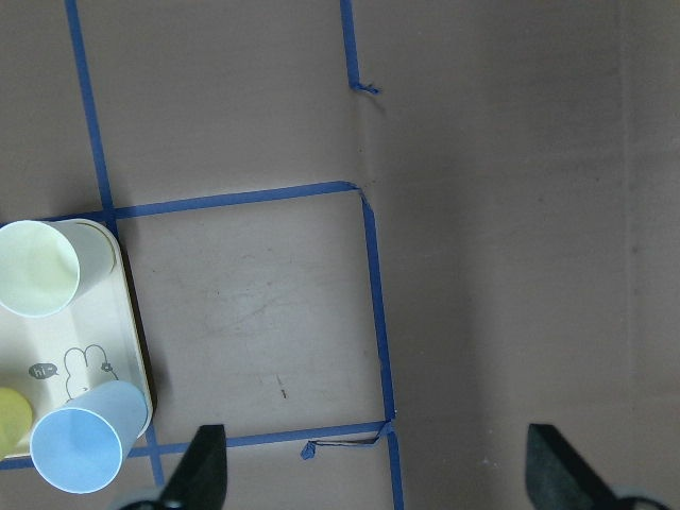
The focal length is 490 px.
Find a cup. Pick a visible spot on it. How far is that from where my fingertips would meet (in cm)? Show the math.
Where the fingertips would meet: at (380, 433), depth ≈ 16.0 cm
Cup: at (81, 441), depth ≈ 45.7 cm
Forward = object depth − fingertip depth = 45.7 − 16.0 = 29.7 cm
Right of the fingertips ≈ -25.5 cm
Down from the fingertips ≈ 11.4 cm
Straight-line distance = √(forward² + right² + down²) = √(29.7² + (-25.5)² + 11.4²) = 40.8 cm
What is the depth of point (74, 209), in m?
0.461
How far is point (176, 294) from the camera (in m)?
0.472
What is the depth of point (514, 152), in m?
0.449
